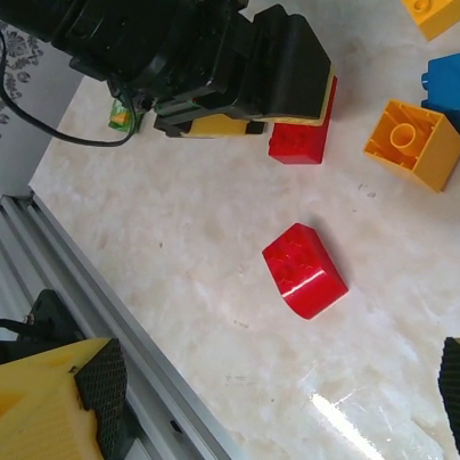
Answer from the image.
depth from camera for the aluminium rail near (88, 289)
In centimeters, please.
=> ~42.3 cm
Find the true width of the small red lego near (304, 269). In centimeters, please.
=> ~3.7 cm
need distance the aluminium rail near (88, 289) to the small red lego near (304, 269)
In centimeters, please.
=> ~26.1 cm
